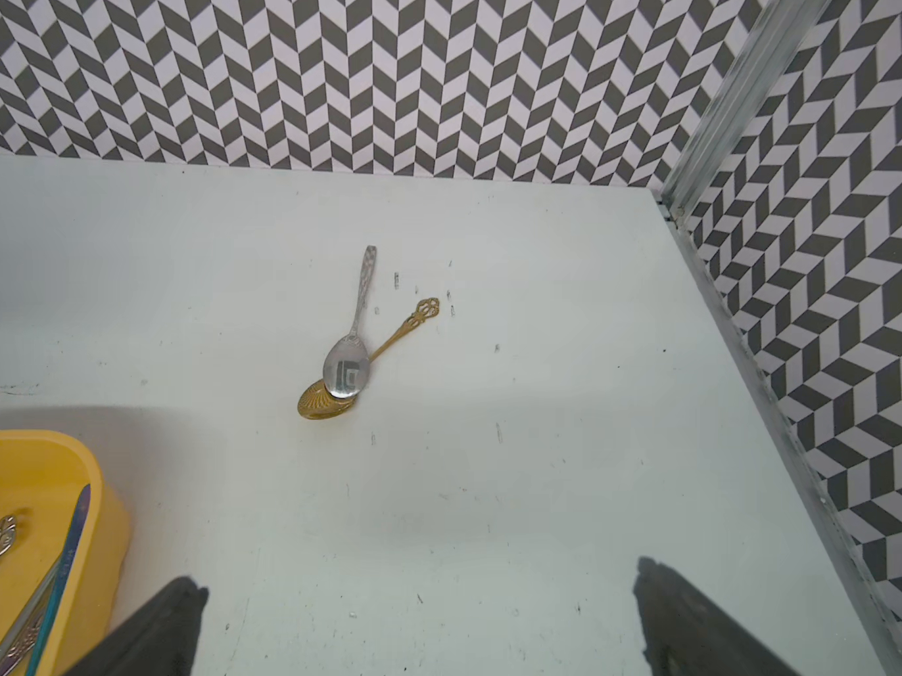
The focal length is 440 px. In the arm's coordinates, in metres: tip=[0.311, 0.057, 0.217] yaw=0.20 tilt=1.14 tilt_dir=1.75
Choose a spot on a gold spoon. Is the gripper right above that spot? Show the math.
Gold spoon: pixel (318, 402)
Where the gripper would land: (372, 668)
Offset right in the image ≈ -0.047 m
Offset up in the image ≈ 0.156 m
Image right, in the arm's axes = (cos(yaw), sin(yaw)) = (cos(0.20), sin(0.20)) = (0.980, 0.199)
Image up, in the arm's axes = (-sin(yaw), cos(yaw)) = (-0.199, 0.980)
Move = offset right · image right + offset up · image up = -0.047 · (0.980, 0.199) + 0.156 · (-0.199, 0.980) = (-0.077, 0.144) m
Target = tip + move = (0.311, 0.057) + (-0.077, 0.144) = (0.234, 0.201) m
Length of the move = √((-0.077)² + 0.144²) = 0.163 m
Lined up (within 0.02 m)? 0.163 ≥ 0.02, so no
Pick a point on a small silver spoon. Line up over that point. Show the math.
Small silver spoon: pixel (348, 359)
Where the gripper would land: (372, 668)
Offset right in the image ≈ -0.026 m
Offset up in the image ≈ 0.198 m
Image right, in the arm's axes = (cos(yaw), sin(yaw)) = (cos(0.20), sin(0.20)) = (0.980, 0.199)
Image up, in the arm's axes = (-sin(yaw), cos(yaw)) = (-0.199, 0.980)
Move = offset right · image right + offset up · image up = -0.026 · (0.980, 0.199) + 0.198 · (-0.199, 0.980) = (-0.065, 0.189) m
Target = tip + move = (0.311, 0.057) + (-0.065, 0.189) = (0.246, 0.246) m
Length of the move = √((-0.065)² + 0.189²) = 0.200 m
Lined up before the move (within 0.02 m)? 0.200 ≥ 0.02, so no
